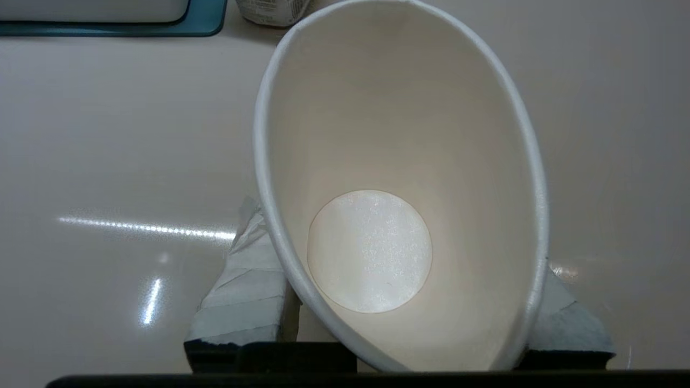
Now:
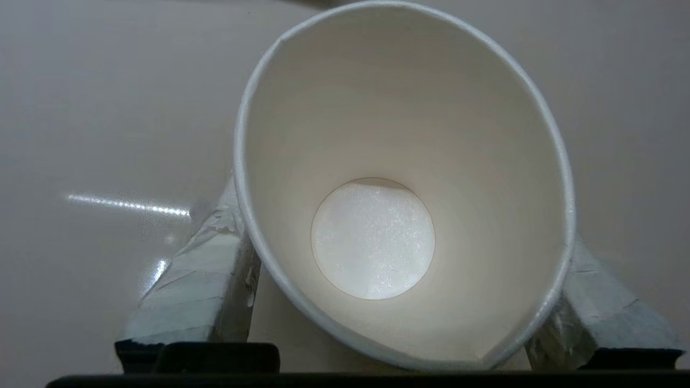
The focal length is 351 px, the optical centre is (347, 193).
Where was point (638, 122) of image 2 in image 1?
[569, 142]
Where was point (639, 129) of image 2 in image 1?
[569, 148]
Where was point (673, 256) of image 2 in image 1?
[598, 261]
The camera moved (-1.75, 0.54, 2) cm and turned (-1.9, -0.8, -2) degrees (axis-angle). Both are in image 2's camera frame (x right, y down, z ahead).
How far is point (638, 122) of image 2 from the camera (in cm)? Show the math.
Same point in image 1: (569, 142)
Lens distortion: small
Without the rotation = (569, 142) rotated by (1.9, 0.8, 2) degrees = (579, 138)
Parallax in x = 579 − 638 = -59 px
Pixels from centre = 579 − 347 = 232 px
Depth = (focal length × move right − pixels from centre × move ahead) ÷ parallax = (351 × (-1.75) − 232 × 2) ÷ (-59) = (-614.25 − 464) ÷ (-59) = -1078.25 ÷ (-59) = 18.3 cm
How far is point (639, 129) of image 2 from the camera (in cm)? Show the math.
Same point in image 1: (569, 148)
Lens distortion: small
Without the rotation = (569, 148) rotated by (1.9, 0.8, 2) degrees = (579, 144)
Parallax in x = 579 − 639 = -60 px
Pixels from centre = 579 − 347 = 232 px
Depth = (focal length × move right − pixels from centre × move ahead) ÷ parallax = (351 × (-1.75) − 232 × 2) ÷ (-60) = (-614.25 − 464) ÷ (-60) = -1078.25 ÷ (-60) = 18.0 cm
